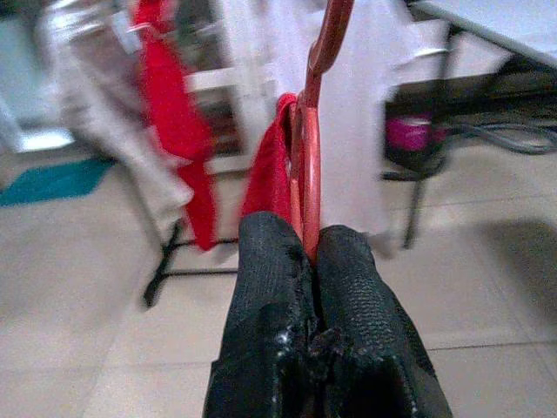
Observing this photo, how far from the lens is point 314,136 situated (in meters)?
0.098

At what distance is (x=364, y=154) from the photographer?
2.604 feet

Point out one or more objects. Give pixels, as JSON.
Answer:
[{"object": "red hanger", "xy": [310, 147]}]

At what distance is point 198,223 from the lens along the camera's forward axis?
908mm

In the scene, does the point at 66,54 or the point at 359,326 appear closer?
the point at 359,326

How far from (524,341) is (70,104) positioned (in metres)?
1.195

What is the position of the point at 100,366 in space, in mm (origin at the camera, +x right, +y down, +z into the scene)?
(-463, 420, 929)

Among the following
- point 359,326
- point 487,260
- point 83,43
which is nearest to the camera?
point 359,326

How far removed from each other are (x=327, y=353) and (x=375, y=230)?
849mm

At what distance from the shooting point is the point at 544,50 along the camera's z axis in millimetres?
423

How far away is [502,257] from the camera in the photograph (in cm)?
101.2

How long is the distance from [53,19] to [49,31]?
0.090 ft

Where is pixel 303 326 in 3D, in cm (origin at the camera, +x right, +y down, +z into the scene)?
(0.5, 2.0, 5.9)

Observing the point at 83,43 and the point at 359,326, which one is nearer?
the point at 359,326

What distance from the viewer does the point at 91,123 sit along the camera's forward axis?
0.793 meters

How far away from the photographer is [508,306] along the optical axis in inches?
35.39

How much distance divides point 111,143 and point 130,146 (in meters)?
0.049

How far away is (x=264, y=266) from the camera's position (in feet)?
0.222
